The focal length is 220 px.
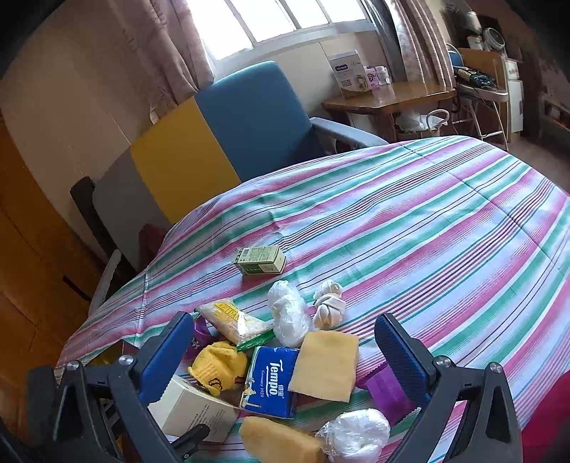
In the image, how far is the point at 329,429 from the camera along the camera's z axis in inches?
4.71

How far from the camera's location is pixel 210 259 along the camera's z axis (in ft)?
1.330

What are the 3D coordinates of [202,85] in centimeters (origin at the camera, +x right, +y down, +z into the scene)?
(-37.1, -75.3, 74.9)

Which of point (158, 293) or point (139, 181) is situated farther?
point (139, 181)

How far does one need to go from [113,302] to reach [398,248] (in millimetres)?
701

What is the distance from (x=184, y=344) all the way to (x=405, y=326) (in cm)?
20.3

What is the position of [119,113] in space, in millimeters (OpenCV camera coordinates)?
(-899, -746, 768)

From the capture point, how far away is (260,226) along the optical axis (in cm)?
39.2

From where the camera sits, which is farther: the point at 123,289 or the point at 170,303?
the point at 123,289

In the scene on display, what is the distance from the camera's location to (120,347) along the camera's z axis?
0.265m

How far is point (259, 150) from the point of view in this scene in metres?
0.822

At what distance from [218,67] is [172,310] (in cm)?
118.9

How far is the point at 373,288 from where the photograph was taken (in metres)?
0.240

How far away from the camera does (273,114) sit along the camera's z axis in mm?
765

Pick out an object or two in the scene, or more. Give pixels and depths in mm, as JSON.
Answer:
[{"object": "yellow sock", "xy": [217, 366], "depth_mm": 201}]

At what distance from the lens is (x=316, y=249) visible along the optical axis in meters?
0.320

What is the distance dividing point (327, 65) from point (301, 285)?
1251 millimetres

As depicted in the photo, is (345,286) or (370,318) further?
(345,286)
